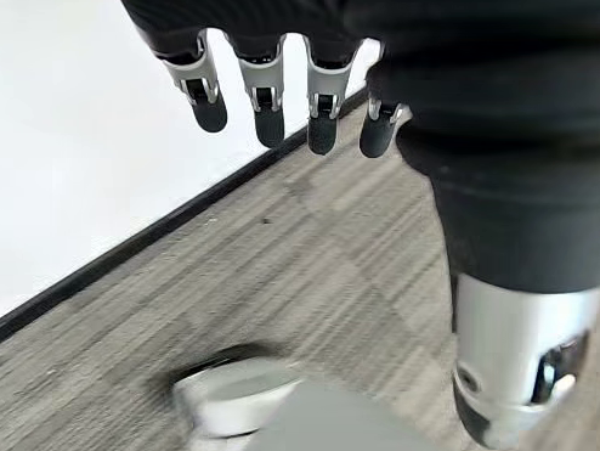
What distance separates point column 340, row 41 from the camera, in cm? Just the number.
10.3
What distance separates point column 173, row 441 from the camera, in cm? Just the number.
48.7
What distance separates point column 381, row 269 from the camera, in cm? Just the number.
63.9
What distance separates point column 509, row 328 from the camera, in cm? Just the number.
6.1
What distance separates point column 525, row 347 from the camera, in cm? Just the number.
6.1
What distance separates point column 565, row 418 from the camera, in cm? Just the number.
62.2
